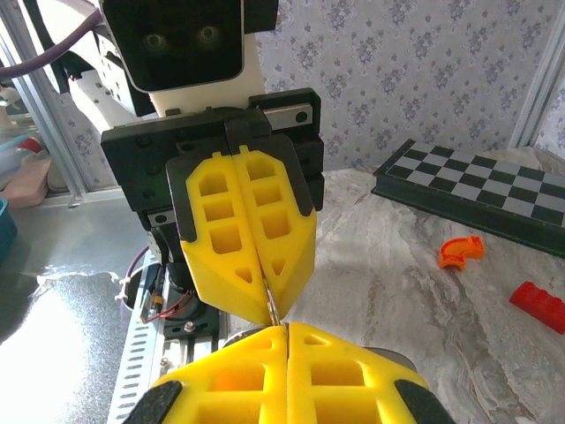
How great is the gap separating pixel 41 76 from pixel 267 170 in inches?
26.05

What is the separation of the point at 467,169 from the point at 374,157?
8.48 inches

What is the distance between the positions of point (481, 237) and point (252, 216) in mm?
541

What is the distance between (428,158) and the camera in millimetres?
680

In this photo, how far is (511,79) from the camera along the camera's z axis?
0.745 meters

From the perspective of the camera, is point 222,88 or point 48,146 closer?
point 222,88

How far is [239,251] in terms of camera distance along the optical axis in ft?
0.393

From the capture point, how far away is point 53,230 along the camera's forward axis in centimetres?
62.6

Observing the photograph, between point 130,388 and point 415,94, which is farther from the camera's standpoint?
point 415,94

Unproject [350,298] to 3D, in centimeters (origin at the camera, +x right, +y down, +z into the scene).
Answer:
(9.2, 11.8, 47.3)

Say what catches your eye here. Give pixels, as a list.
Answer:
- ring (272, 311)

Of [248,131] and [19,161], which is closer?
[248,131]

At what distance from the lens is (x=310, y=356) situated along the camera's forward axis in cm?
7.3

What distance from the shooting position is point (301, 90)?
17.0 cm

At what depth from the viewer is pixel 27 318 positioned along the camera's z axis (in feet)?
1.548

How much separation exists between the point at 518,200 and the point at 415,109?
0.978 feet

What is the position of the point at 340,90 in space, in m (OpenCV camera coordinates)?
(0.115, -0.247, 0.698)

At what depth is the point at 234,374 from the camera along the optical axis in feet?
0.238
